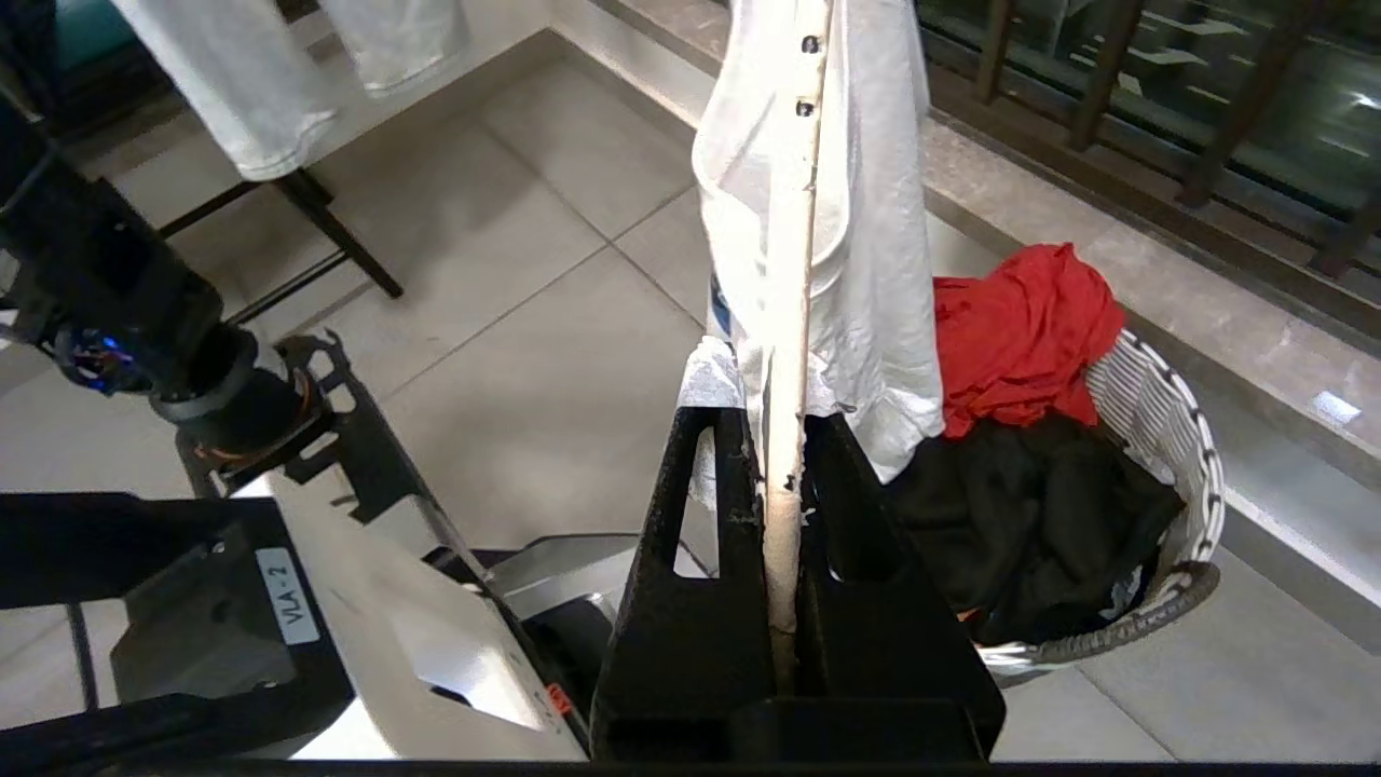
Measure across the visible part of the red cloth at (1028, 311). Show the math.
Actual span ≈ 16.2 cm
Endpoints: (1023, 249), (1037, 419)
Span in pixels = sqrt((1037 - 1023)^2 + (419 - 249)^2) = 171 px
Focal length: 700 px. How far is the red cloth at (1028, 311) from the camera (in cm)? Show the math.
Distance from the camera = focal length * actual span / span in pixels = 700 * 16.2 / 171 = 66.3 cm
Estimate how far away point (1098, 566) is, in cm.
52.7
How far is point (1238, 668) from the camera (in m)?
0.734
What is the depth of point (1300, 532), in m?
0.733
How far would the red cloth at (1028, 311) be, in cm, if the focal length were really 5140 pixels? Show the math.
Distance from the camera = focal length * actual span / span in pixels = 5140 * 16.2 / 171 = 486.9 cm
